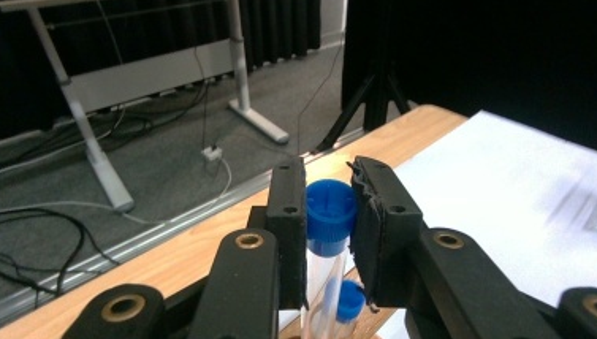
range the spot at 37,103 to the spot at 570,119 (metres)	2.14
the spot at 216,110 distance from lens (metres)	1.93
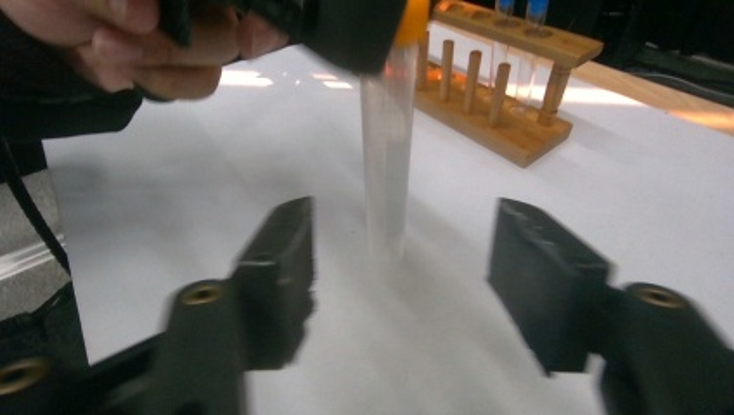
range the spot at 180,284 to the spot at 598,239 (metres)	0.28
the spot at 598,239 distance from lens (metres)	0.26
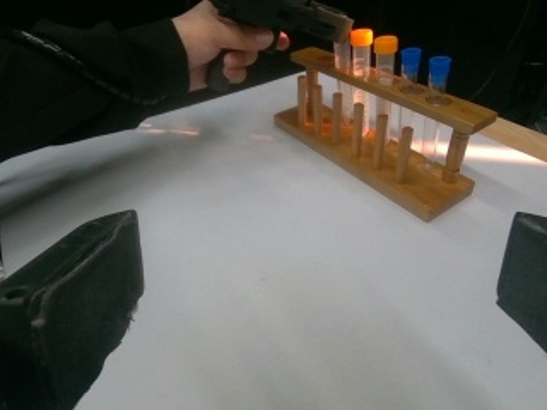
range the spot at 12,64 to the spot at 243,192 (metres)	0.22
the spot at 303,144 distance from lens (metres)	0.44
